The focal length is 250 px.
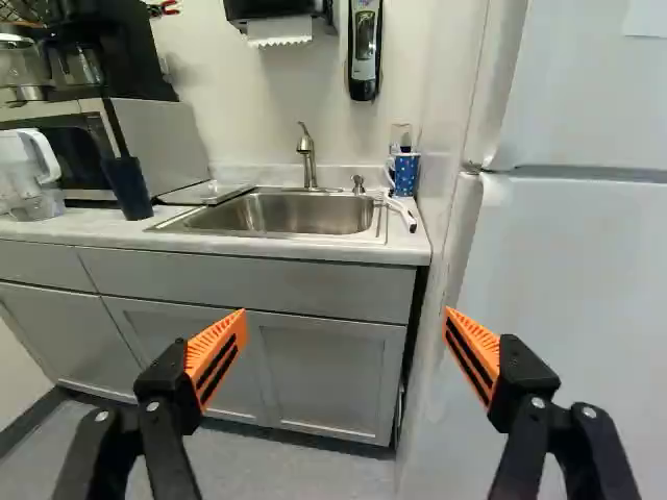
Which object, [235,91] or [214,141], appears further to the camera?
[214,141]

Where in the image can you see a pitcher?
(29, 177)

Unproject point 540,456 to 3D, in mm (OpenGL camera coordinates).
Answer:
(69, -69, -84)

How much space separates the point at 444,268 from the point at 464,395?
0.271m

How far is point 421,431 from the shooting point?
55.6 cm

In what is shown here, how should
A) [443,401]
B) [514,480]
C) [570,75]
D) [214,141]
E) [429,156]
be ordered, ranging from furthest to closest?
[214,141] > [429,156] > [443,401] > [570,75] > [514,480]

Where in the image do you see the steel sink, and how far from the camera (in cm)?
(298, 215), 98.5 cm

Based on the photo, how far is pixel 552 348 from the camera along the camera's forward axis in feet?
1.287

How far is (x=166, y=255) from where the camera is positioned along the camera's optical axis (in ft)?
2.019

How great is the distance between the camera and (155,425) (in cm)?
9.6

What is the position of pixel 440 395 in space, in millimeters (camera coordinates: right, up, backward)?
(193, -267, -484)

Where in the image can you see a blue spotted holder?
(405, 173)

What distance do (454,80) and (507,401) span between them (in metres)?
0.497

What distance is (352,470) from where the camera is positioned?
0.812 metres

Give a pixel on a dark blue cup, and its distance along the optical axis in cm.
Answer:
[127,186], 65.8 cm

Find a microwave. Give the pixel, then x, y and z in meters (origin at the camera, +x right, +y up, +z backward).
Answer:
(163, 147), at (-0.620, 0.390, -0.848)

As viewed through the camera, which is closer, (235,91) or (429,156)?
(429,156)

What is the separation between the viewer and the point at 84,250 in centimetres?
64.8

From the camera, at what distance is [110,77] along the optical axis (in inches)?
29.61

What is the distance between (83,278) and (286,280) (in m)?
0.624

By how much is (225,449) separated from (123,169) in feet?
3.168

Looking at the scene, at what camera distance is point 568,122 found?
0.266 m
